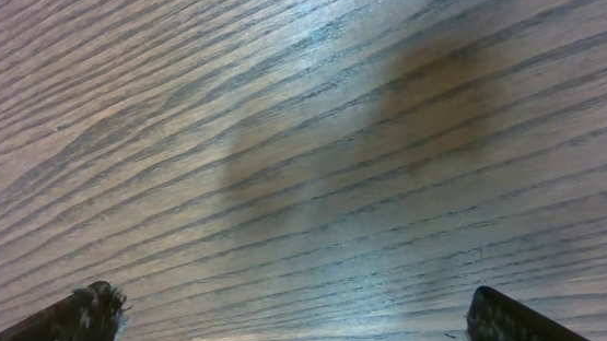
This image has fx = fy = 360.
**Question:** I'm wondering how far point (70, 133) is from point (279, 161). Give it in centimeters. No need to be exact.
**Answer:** approx 10 cm

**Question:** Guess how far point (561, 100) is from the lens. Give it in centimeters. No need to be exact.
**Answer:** About 11 cm.

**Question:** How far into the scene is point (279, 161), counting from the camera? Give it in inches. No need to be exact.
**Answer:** 6 in from the camera.

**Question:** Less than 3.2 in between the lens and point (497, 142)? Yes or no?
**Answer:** no

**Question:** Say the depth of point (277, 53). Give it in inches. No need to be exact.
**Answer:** Its depth is about 5 in.

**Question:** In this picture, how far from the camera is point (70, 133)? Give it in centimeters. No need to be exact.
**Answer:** Approximately 16 cm.

